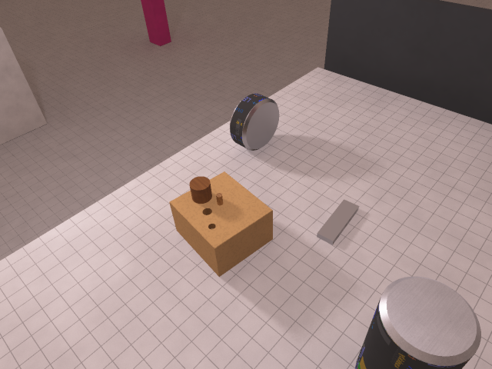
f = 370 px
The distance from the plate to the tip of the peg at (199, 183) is 2.2 cm.
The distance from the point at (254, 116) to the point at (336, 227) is 20.2 cm.
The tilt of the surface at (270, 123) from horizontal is 90°.
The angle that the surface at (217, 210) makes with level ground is 0°.
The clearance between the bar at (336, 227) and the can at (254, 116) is 16.4 cm.
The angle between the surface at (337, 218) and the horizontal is 0°.
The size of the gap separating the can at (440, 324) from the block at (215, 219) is 16.0 cm.
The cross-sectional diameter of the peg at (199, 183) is 2.5 cm.
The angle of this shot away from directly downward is 47°.
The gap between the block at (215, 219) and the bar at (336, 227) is 5.5 cm.
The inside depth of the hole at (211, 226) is 0.8 cm.
